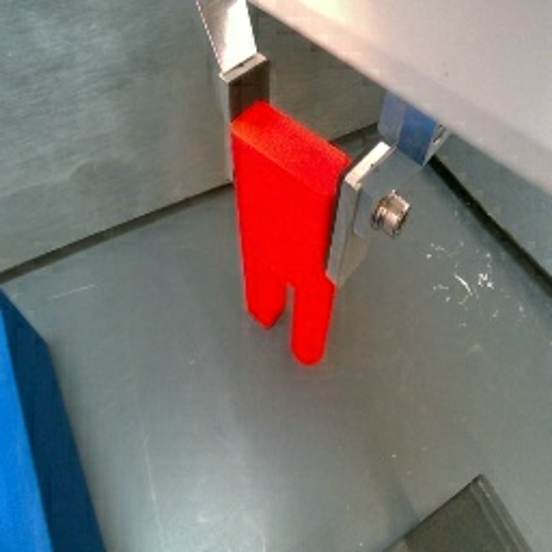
**What depth would a depth sensor at the camera report for point (169, 367)? Answer in centimetres.**
About 19.8 cm

**Which is further into the scene, point (264, 443) or point (313, 63)?**
Point (313, 63)

**What's the distance to point (337, 173) from the camera position? Answer in centimetres.**
About 12.5 cm

**What depth would a depth sensor at the camera report for point (363, 516)? Answer in centimetres.**
About 15.8 cm

